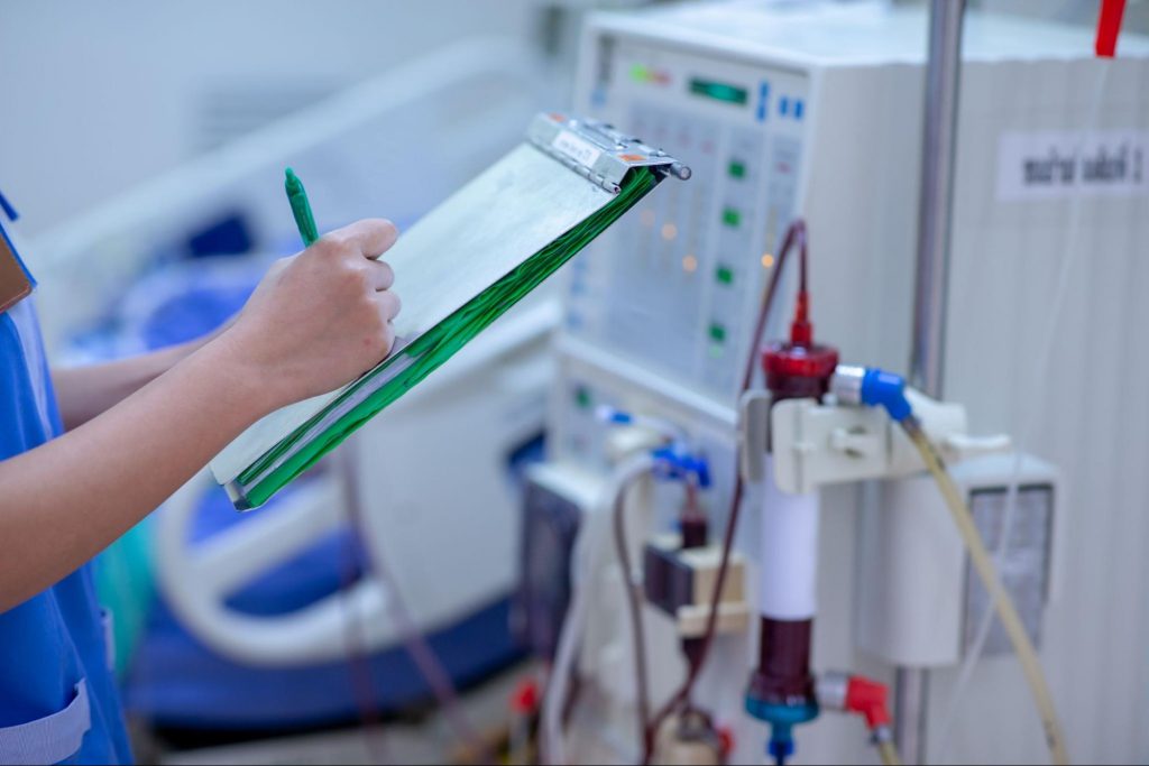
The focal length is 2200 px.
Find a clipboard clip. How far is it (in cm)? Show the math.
Location: (599, 149)
Edge pixels: (527, 129), (689, 176)
Apparent size = √((689 − 527)² + (176 − 129)²) = 169 px
Real size ≈ 10.7 cm
Distance = focal length × real size ÷ apparent size = 2200 × 10.7 ÷ 169 = 139.3 cm
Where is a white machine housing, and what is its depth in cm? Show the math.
Location: (940, 569)
Edge pixels: (860, 647), (1055, 472)
Apparent size = √((1055 − 860)² + (647 − 472)²) = 262 px
Real size ≈ 19.0 cm
Distance = focal length × real size ÷ apparent size = 2200 × 19.0 ÷ 262 = 159.5 cm
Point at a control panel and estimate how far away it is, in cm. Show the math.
Location: (691, 224)
Edge pixels: (668, 379), (709, 58)
Apparent size = √((709 − 668)² + (379 − 58)²) = 324 px
Real size ≈ 26.0 cm
Distance = focal length × real size ÷ apparent size = 2200 × 26.0 ÷ 324 = 176.5 cm
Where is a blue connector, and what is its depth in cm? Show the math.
Location: (871, 389)
Edge pixels: (833, 376), (911, 408)
Apparent size = √((911 − 833)² + (408 − 376)²) = 84 px
Real size ≈ 5.8 cm
Distance = focal length × real size ÷ apparent size = 2200 × 5.8 ÷ 84 = 151.9 cm
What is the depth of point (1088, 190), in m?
1.641
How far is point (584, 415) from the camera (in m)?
1.998
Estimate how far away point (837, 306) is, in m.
1.624
